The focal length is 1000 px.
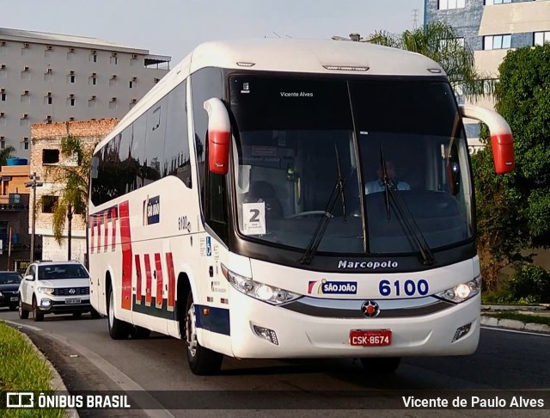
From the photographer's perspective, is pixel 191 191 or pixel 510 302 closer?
pixel 191 191

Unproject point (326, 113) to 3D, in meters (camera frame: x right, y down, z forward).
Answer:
(0.53, -0.98, 10.26)

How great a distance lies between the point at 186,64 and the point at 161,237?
2537 mm

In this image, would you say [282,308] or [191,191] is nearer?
[282,308]

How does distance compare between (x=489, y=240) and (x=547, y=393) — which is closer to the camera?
(x=547, y=393)

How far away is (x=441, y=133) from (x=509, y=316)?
517 inches

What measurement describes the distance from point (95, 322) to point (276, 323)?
17177mm

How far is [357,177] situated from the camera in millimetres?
9898

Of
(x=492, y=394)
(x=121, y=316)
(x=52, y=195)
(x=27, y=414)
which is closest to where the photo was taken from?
(x=27, y=414)

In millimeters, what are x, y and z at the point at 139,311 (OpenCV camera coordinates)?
(-2064, 1566, 15234)

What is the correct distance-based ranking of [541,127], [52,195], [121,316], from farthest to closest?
[52,195]
[541,127]
[121,316]

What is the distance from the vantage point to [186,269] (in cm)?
1188

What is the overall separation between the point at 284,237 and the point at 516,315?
14557 mm

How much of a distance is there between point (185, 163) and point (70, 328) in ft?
38.7

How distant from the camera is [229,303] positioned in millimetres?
9844

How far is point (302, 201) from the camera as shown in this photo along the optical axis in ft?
32.2

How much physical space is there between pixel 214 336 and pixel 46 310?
1771 cm

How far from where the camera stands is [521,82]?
35.2m

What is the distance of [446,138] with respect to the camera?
34.1ft

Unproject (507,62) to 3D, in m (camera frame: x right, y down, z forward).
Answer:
(8.44, -5.32, 36.25)

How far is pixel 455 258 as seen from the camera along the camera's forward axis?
9.84m

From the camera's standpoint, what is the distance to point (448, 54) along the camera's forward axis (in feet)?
130

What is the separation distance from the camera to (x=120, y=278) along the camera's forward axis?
17.2m
